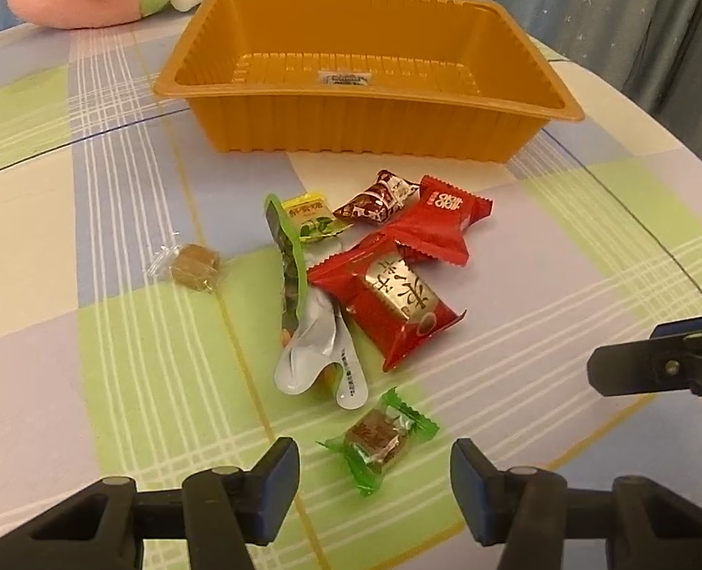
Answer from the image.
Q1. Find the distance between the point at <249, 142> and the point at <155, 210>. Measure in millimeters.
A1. Approximately 78 mm.

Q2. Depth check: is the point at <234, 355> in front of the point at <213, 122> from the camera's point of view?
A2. Yep.

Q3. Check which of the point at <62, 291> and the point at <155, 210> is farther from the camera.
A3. The point at <155, 210>.

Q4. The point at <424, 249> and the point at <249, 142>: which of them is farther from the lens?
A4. The point at <249, 142>.

